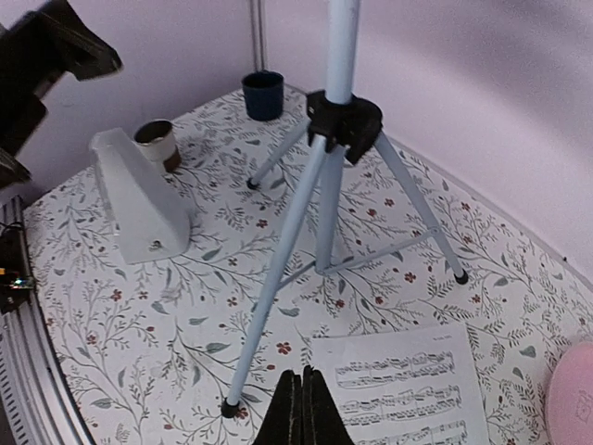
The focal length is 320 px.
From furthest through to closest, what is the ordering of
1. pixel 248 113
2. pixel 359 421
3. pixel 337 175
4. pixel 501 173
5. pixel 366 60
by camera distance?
pixel 248 113, pixel 366 60, pixel 501 173, pixel 359 421, pixel 337 175

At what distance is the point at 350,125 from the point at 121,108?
26.05 inches

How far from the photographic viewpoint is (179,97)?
2.432 feet

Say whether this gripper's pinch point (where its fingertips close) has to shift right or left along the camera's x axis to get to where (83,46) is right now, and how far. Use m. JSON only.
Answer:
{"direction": "left", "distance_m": 0.121}

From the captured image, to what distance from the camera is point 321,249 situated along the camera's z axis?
0.355 meters

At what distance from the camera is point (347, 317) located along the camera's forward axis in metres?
0.390

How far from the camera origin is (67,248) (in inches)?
17.79

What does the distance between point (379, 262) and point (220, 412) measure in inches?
11.48

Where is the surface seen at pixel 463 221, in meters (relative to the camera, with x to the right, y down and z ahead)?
(0.283, 0.001, 0.489)

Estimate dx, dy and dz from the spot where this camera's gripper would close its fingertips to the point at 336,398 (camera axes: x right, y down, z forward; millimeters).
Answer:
(44, 153, 231)

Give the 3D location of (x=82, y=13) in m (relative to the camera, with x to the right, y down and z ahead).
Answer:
(-0.433, -0.415, 0.434)

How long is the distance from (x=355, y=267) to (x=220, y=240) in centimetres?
20.4

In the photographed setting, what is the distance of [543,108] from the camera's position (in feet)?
1.188

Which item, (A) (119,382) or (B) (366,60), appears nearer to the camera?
(A) (119,382)

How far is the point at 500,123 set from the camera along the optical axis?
436mm

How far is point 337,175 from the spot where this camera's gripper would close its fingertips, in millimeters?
200

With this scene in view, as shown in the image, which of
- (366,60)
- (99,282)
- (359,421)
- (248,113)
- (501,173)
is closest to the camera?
(359,421)

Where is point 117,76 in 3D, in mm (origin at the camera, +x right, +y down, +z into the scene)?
(-410, -326, 584)

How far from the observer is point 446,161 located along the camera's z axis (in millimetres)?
570

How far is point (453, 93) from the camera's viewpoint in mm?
477

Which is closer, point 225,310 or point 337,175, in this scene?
point 337,175

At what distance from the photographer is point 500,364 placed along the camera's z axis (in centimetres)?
33.3

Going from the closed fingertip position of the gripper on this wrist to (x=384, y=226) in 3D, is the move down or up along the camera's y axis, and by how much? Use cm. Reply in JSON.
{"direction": "up", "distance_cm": 4.3}

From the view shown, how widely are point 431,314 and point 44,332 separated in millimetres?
570

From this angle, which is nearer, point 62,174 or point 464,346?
point 464,346

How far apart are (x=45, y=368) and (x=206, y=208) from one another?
36.8cm

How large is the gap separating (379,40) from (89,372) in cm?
73.1
